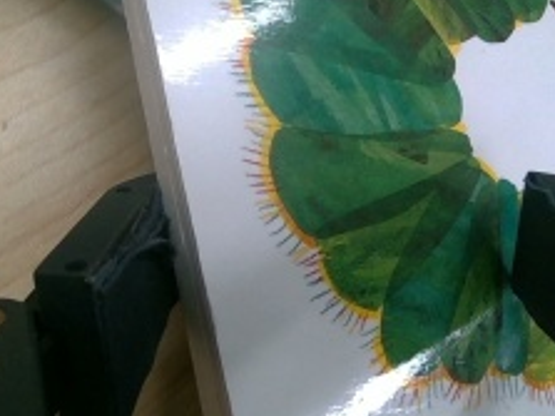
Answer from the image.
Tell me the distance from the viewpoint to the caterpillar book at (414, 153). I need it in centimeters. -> I'd say 9.1cm.
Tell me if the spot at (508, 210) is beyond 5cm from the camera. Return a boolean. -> True
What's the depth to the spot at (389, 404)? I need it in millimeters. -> 82mm from the camera.
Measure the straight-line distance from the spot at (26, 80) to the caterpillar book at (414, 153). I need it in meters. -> It's about 0.081m.
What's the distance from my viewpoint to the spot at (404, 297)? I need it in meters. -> Its depth is about 0.086m.
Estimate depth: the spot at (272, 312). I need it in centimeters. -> Approximately 7.8cm.
